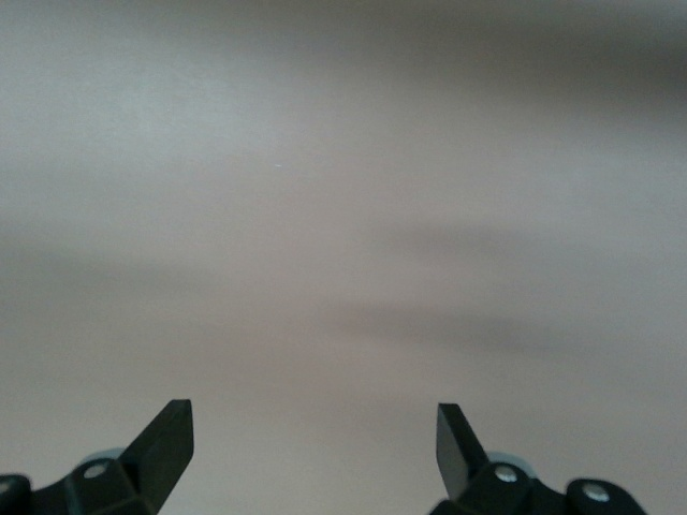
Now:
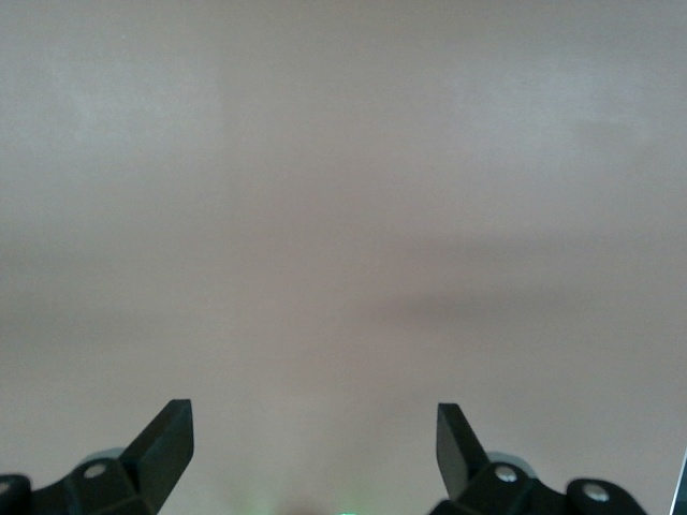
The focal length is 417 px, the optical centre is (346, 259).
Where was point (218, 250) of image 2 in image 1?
[337, 408]
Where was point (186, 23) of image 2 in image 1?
[358, 155]
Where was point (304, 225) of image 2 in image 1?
[443, 396]
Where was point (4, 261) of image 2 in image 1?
[94, 382]
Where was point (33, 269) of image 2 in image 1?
[124, 396]
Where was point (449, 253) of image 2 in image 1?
[607, 451]
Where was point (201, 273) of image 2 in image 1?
[312, 429]
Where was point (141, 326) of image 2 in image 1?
[230, 475]
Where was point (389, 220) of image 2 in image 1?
[544, 404]
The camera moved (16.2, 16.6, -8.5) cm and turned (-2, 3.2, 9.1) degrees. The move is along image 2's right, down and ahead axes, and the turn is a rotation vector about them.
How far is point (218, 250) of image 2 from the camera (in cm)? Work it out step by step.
In image 1: (337, 408)
Lens distortion: small
Corrected for the turn = (337, 408) rotated by (2, -3.2, -9.1) degrees = (336, 393)
Shift in y = 393 - 250 = 143 px
Pixels from centre = 393 - 259 = 134 px
Depth = (focal length * move down - pixels from centre * move ahead) / shift = (417 * 16.6 - 134 * (-8.5)) / 143 = (6922.2 - (-1139)) / 143 = 8061.2 / 143 = 56.4 cm
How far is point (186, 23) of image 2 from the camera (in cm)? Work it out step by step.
In image 1: (358, 155)
Lens distortion: small
Corrected for the turn = (358, 155) rotated by (2, -3.2, -9.1) degrees = (317, 141)
Shift in x = 317 - 186 = 131 px
Pixels from centre = 317 - 346 = -29 px
Depth = (focal length * move right - pixels from centre * move ahead) / shift = (417 * 16.2 - (-29) * (-8.5)) / 131 = (6755.4 - 246.5) / 131 = 6508.9 / 131 = 49.7 cm
